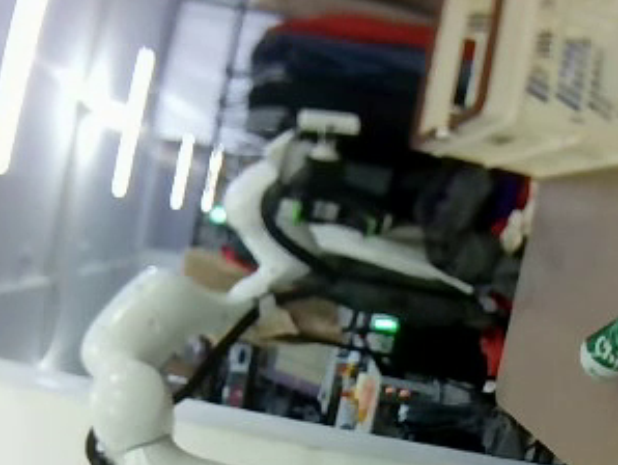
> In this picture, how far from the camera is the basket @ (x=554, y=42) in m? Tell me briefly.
I'd say 0.71 metres.
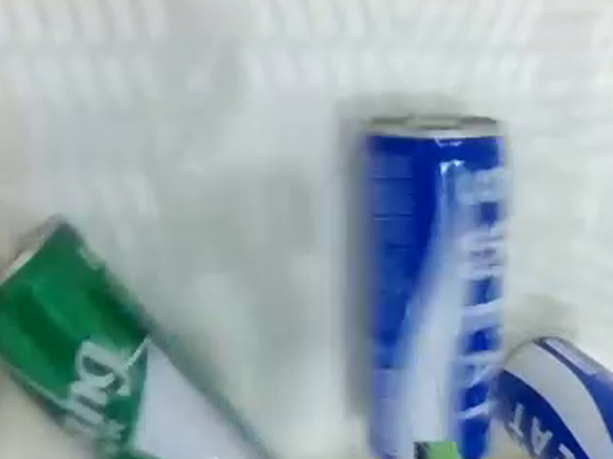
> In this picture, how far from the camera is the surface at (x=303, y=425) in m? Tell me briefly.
I'd say 0.29 metres.
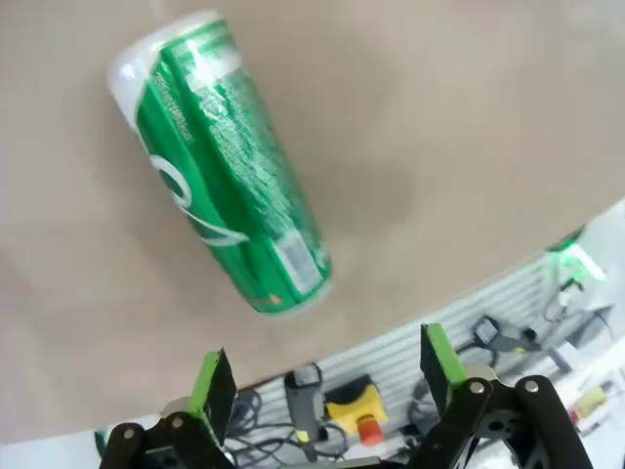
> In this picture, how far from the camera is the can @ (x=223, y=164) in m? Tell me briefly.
I'd say 0.13 metres.
